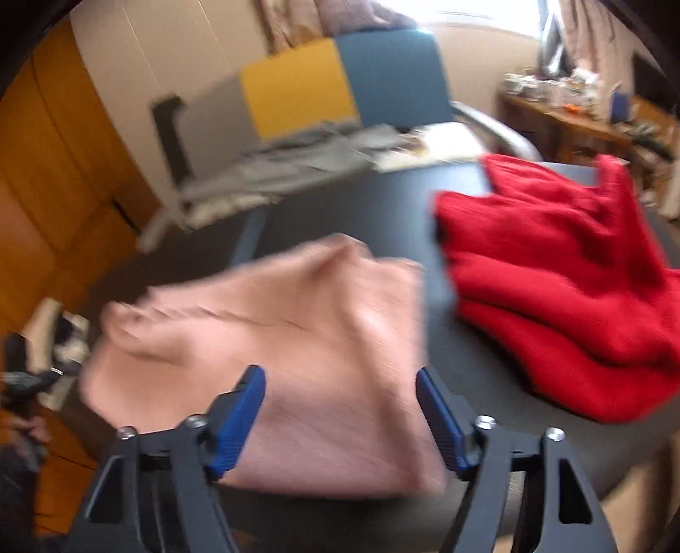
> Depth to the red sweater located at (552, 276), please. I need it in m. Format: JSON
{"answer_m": 0.187}
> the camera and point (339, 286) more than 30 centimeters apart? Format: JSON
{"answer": false}
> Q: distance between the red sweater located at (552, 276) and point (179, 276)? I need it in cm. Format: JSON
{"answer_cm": 56.7}
